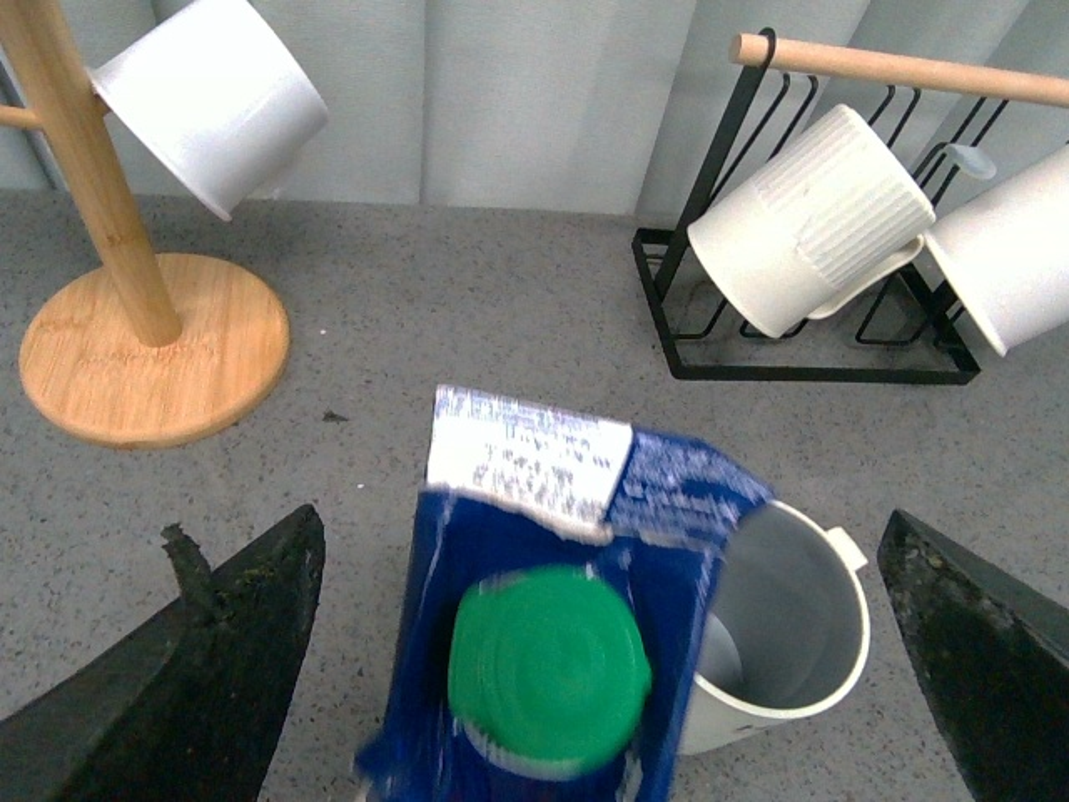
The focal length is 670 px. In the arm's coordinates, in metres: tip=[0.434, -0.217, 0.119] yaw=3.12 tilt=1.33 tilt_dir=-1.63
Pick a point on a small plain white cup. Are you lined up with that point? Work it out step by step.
Small plain white cup: at (207, 92)
Going straight down, the gripper lands at: (585, 574)
Error right in the image ≈ -0.134 m
Error up in the image ≈ 0.208 m
Image right, in the arm's axes = (cos(yaw), sin(yaw)) = (cos(3.12), sin(3.12)) = (-1.000, 0.022)
Image up, in the arm's axes = (-sin(yaw), cos(yaw)) = (-0.022, -1.000)
Move = error right · image right + error up · image up = -0.134 · (-1.000, 0.022) + 0.208 · (-0.022, -1.000) = (0.129, -0.211) m
Goal = tip + move = (0.434, -0.217) + (0.129, -0.211) = (0.563, -0.428) m
Length of the move = √(0.129² + (-0.211)²) = 0.247 m
Lined up (within 0.02 m)? 0.247 ≥ 0.02, so no
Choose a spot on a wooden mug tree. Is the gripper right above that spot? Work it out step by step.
Wooden mug tree: at (124, 316)
Going straight down, the gripper lands at: (585, 574)
Error right in the image ≈ -0.208 m
Error up in the image ≈ 0.233 m
Image right, in the arm's axes = (cos(yaw), sin(yaw)) = (cos(3.12), sin(3.12)) = (-1.000, 0.022)
Image up, in the arm's axes = (-sin(yaw), cos(yaw)) = (-0.022, -1.000)
Move = error right · image right + error up · image up = -0.208 · (-1.000, 0.022) + 0.233 · (-0.022, -1.000) = (0.203, -0.238) m
Goal = tip + move = (0.434, -0.217) + (0.203, -0.238) = (0.637, -0.455) m
Length of the move = √(0.203² + (-0.238)²) = 0.313 m
Lined up (within 0.02 m)? 0.313 ≥ 0.02, so no
